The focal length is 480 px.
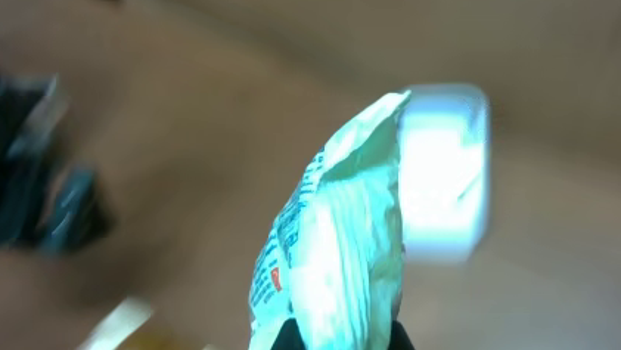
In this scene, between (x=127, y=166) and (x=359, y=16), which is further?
(x=127, y=166)

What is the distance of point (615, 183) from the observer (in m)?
0.434

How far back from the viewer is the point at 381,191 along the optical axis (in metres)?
0.090

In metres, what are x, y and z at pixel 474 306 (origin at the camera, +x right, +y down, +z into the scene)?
(0.147, 0.118, 0.416)

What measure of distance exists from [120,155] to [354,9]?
0.349 m

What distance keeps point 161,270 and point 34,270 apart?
158 millimetres

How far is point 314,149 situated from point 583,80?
0.941 feet

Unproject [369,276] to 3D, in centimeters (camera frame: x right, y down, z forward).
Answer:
(1.0, 1.7, 8.2)

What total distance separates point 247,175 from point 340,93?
0.149m

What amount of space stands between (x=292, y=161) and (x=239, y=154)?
69 millimetres

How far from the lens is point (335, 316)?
0.254ft

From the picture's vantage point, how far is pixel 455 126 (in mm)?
414

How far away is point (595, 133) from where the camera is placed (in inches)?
16.10

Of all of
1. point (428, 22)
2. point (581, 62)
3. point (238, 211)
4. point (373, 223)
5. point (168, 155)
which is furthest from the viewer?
point (168, 155)

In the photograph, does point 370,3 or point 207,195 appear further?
point 207,195

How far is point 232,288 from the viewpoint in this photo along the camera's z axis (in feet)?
1.607

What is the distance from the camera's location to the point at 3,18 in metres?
0.872

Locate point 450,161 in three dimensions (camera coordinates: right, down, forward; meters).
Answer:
(0.123, -0.012, 0.409)

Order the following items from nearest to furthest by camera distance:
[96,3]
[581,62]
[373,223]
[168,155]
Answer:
[373,223] < [581,62] < [168,155] < [96,3]

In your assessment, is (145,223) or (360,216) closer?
(360,216)

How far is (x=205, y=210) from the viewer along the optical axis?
54.8 centimetres

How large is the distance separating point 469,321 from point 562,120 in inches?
7.96

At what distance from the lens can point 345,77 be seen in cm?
58.9
